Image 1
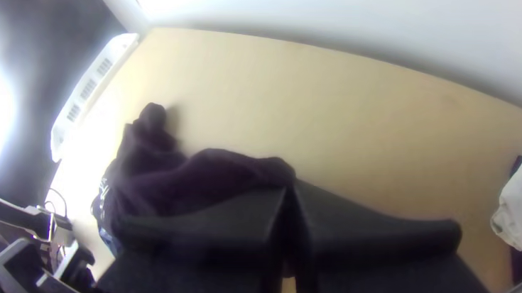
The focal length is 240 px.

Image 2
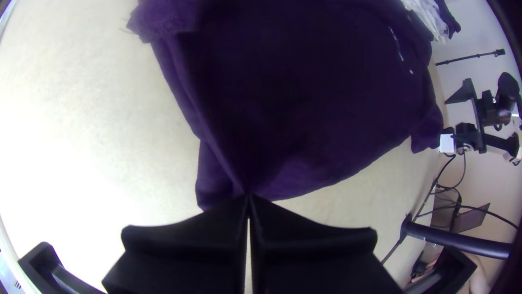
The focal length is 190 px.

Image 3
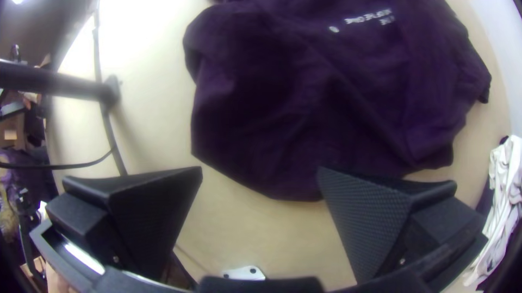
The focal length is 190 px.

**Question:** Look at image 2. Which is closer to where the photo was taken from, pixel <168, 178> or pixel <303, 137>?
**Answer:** From the camera's viewpoint, the closer of pixel <168, 178> and pixel <303, 137> is pixel <168, 178>.

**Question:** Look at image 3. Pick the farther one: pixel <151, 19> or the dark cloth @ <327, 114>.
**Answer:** Of pixel <151, 19> and the dark cloth @ <327, 114>, the one farther from the camera is pixel <151, 19>.

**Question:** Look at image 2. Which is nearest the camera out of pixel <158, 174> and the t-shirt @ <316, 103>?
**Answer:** From the camera's viewpoint, the closer of pixel <158, 174> and the t-shirt @ <316, 103> is pixel <158, 174>.

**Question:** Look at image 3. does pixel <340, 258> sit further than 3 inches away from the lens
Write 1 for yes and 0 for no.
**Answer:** 1

